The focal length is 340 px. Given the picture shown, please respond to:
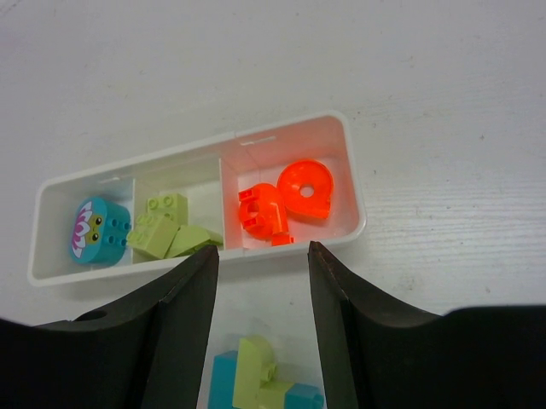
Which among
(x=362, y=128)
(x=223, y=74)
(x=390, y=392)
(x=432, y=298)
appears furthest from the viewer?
(x=223, y=74)

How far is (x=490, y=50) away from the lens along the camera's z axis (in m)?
0.28

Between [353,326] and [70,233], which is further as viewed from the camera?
[70,233]

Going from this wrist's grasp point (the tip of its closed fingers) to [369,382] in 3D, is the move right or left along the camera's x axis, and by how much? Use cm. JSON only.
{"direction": "right", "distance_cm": 2.3}

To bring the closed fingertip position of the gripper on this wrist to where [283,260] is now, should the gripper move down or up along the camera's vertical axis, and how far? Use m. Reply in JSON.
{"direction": "down", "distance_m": 0.026}

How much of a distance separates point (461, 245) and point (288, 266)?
0.444ft

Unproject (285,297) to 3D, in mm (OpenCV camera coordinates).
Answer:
(9, 75, 280)

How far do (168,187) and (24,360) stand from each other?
0.30m

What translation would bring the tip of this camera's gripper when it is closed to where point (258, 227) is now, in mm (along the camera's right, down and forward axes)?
(-8, -3, 125)

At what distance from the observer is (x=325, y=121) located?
251 millimetres

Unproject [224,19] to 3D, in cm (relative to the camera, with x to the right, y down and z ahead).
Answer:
(-5.7, -21.4, 38.1)

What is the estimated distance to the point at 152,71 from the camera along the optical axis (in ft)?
1.29

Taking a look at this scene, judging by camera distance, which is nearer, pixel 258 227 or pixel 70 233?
pixel 258 227

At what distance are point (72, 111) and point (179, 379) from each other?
42.7 centimetres

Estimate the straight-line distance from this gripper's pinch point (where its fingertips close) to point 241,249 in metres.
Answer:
0.09

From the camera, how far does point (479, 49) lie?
288mm

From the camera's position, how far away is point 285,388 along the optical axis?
237 millimetres

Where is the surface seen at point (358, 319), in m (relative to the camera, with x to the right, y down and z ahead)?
(0.017, 0.023, 0.068)

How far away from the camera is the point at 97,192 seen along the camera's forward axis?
0.32 m

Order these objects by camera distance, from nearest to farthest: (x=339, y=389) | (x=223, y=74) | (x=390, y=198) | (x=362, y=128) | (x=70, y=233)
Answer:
1. (x=339, y=389)
2. (x=390, y=198)
3. (x=362, y=128)
4. (x=70, y=233)
5. (x=223, y=74)

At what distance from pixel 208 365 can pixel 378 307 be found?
0.25m

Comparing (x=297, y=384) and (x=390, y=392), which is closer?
(x=390, y=392)

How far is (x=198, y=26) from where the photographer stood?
39.0cm

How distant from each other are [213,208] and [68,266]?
148mm

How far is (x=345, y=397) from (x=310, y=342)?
199mm

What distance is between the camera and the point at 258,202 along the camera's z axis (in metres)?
0.28

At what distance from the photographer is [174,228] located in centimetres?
27.9
